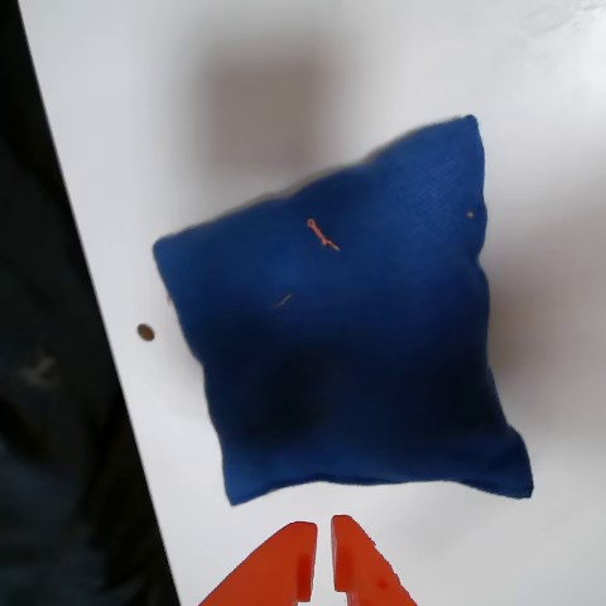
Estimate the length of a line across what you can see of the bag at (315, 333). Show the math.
Physical span ≈ 10.2 cm
Opposite edges: (193, 352), (488, 308)
Span in the image = √((488 - 193)² + (352 - 308)²) = 298 px
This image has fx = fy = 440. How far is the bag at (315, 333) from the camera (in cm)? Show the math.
Distance from the camera = focal length · physical span / span in the image = 440 · 10.2 / 298 = 15.1 cm
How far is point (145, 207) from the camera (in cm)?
15.7
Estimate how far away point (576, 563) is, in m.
0.17
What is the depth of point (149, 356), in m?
0.20
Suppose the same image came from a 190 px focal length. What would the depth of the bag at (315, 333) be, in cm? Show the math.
Distance from the camera = focal length · physical span / span in the image = 190 · 10.2 / 298 = 6.5 cm
